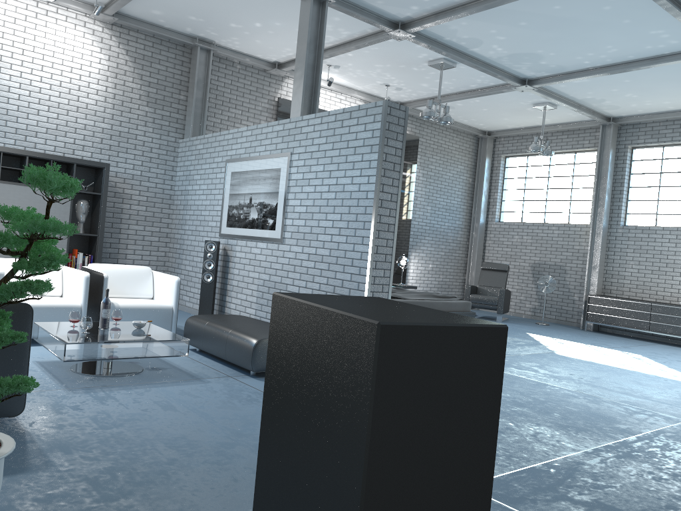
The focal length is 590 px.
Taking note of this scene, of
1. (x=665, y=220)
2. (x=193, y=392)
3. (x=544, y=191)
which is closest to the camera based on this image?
(x=193, y=392)

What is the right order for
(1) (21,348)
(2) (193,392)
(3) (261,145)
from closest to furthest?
(1) (21,348), (2) (193,392), (3) (261,145)

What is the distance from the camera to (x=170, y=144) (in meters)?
8.82

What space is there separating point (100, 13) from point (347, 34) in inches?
128

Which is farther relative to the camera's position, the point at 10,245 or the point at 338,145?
the point at 338,145

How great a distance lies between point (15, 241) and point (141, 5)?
20.6 ft

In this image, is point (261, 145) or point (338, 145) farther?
point (261, 145)

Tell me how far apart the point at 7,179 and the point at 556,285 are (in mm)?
9787

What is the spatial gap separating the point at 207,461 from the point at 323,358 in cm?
255

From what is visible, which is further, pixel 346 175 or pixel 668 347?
pixel 668 347

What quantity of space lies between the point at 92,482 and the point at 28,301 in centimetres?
319

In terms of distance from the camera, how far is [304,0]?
6612 millimetres

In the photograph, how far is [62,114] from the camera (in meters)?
7.84

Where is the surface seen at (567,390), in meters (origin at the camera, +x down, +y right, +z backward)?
(1.24, 2.09, -5.42)

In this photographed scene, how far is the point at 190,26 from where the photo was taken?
27.1ft

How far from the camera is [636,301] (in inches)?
400

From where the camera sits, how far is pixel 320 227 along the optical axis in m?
6.06

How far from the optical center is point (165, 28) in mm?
8408

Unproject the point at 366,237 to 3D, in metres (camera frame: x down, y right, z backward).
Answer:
(-0.16, 0.25, -5.51)

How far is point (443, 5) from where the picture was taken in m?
6.81

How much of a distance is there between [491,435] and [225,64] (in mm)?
9477

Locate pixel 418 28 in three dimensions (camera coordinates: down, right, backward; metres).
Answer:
(-2.79, 0.96, -7.25)

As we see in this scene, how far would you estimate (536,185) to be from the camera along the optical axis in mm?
12644
